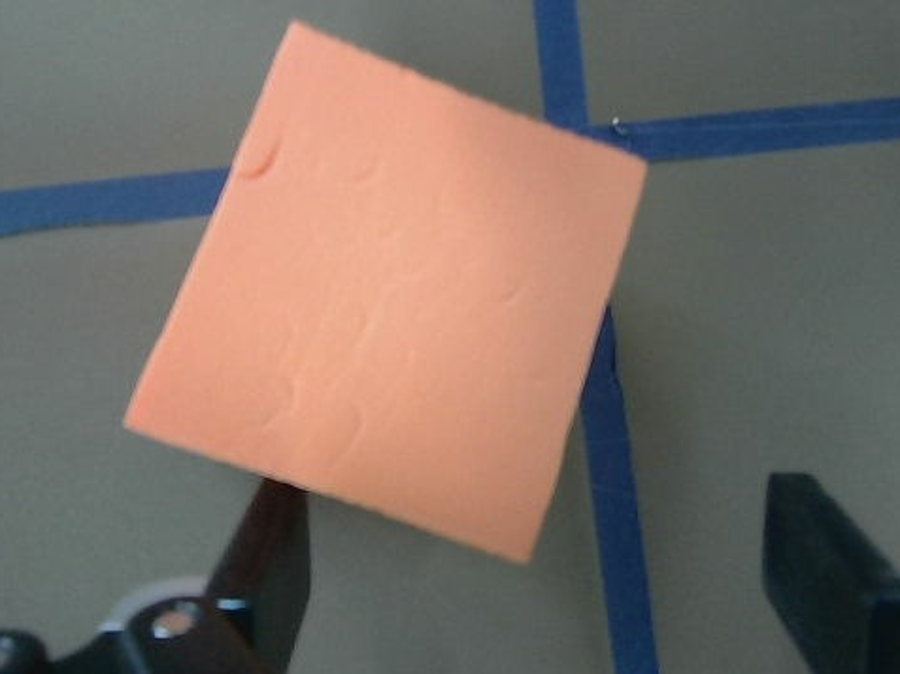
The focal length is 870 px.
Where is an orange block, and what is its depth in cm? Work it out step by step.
Pixel: (393, 287)
Endpoints: (324, 493), (481, 100)
Size in the image = sqrt((481 - 324)^2 + (493 - 100)^2) = 423 px
True size: about 6.5 cm
Distance from the camera = focal length * true size / size in the image = 870 * 6.5 / 423 = 13.4 cm
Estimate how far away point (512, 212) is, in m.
0.137
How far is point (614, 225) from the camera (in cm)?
13.9
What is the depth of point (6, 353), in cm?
18.1
